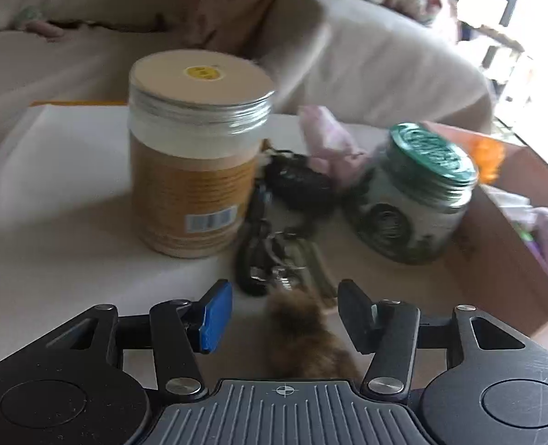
Question: If I'm looking through this camera, how far away is the surface at (x=536, y=316)?
Answer: 16.6 centimeters

Question: How far back from the lens is the desk at (x=53, y=185)?
Answer: 21.4 centimeters

Question: How far away does the keys at (x=283, y=258) sit from the point where this was shot?
Answer: 21.3 centimeters

Question: I want to know how far the surface at (x=468, y=209) is from the camera.
Answer: 22.6 centimeters

Question: What depth would a depth sensor at the camera report for the surface at (x=545, y=293)?
Answer: 16.2 centimeters

Question: Identify the one closer to the camera: the surface at (x=443, y=96) or the surface at (x=277, y=203).
Answer: The surface at (x=277, y=203)

